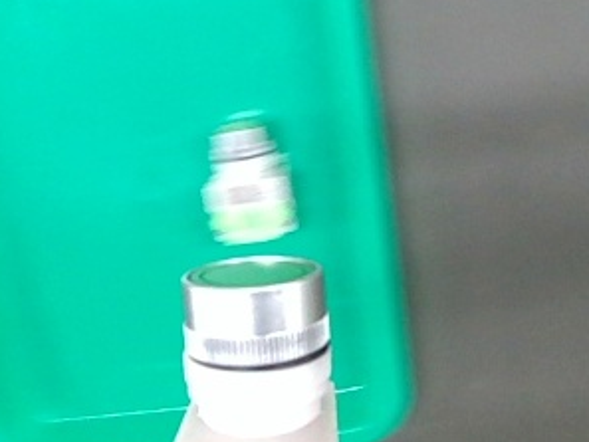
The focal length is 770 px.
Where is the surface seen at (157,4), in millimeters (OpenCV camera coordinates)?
(-72, -113, 411)

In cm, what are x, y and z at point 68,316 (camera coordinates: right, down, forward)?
(-13.8, 5.8, 47.0)

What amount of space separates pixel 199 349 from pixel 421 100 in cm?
30.0

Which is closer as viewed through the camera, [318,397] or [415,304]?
[318,397]

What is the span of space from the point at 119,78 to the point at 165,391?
19.5 cm

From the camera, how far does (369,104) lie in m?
0.397

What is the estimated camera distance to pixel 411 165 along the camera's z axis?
1.409ft

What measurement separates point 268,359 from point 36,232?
1.135 feet

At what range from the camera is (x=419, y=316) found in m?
0.457

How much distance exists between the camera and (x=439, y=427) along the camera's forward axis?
47.9 centimetres

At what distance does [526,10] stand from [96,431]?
14.01 inches

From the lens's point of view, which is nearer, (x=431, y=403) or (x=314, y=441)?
(x=314, y=441)

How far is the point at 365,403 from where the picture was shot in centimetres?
45.6

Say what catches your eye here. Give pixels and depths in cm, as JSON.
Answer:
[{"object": "green button", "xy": [248, 363], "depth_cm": 14.2}]

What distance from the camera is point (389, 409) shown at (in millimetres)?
445

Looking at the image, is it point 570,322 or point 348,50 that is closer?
point 348,50

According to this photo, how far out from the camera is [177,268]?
0.457m

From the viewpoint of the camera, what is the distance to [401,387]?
44.3cm
